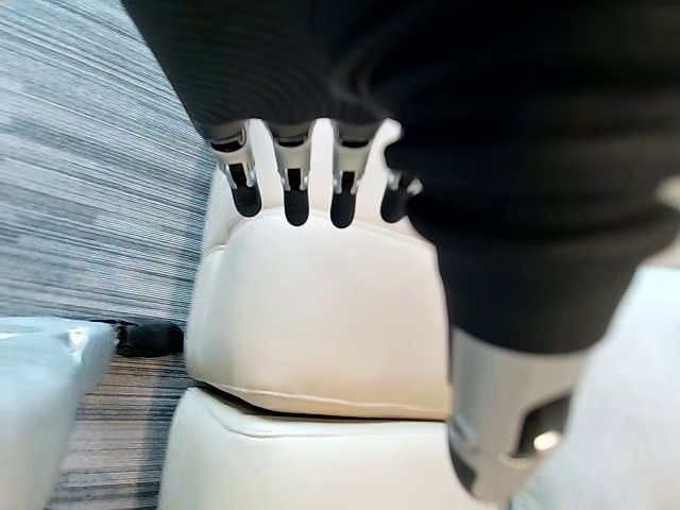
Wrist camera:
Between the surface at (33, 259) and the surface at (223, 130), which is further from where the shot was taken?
surface at (33, 259)
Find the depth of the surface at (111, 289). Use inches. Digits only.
22.6
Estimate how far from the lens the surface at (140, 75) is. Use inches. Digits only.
25.7
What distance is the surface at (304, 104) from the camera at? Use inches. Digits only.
3.0
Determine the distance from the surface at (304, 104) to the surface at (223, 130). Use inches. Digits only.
1.2
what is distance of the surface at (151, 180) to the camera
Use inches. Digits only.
25.0
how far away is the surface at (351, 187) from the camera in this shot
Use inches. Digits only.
6.2
